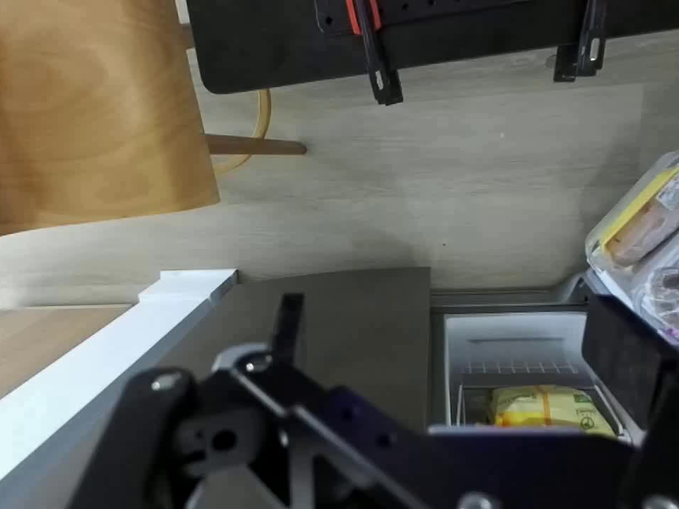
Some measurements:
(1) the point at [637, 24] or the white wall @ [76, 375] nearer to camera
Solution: point at [637, 24]
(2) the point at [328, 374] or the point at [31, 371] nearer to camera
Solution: point at [328, 374]
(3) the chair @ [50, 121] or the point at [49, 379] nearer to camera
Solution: chair @ [50, 121]
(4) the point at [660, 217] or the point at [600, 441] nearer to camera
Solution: point at [600, 441]
